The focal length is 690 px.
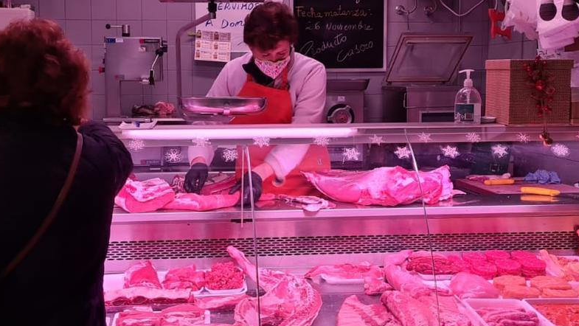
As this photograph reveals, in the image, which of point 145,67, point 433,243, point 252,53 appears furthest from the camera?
point 145,67

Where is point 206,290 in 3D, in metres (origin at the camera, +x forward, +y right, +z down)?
(2.86, -0.34, 0.53)

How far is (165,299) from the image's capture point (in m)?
2.75

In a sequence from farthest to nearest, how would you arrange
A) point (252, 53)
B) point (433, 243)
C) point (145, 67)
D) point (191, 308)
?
point (145, 67) > point (252, 53) > point (433, 243) > point (191, 308)

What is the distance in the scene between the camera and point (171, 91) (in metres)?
7.05

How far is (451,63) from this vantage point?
6.36 metres

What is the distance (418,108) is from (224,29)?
7.19 ft

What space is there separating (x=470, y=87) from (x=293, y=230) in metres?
1.03

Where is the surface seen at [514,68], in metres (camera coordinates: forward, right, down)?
(2.93, 0.96, -0.40)

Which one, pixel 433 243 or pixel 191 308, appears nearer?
pixel 191 308

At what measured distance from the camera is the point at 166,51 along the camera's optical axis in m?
6.86

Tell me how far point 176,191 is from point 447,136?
1.19 m

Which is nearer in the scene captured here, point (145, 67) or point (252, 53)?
point (252, 53)

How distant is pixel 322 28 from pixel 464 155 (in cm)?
434

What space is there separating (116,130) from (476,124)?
152cm

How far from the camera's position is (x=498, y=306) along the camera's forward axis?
109 inches

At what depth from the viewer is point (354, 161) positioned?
302cm

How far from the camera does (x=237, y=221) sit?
298 cm

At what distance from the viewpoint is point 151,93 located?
6.98m

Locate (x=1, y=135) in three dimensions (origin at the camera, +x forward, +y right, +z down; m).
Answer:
(1.78, -0.75, -0.07)

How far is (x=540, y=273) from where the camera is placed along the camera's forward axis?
3095 mm

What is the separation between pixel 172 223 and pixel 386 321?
39.1 inches

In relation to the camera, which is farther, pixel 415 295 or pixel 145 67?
pixel 145 67
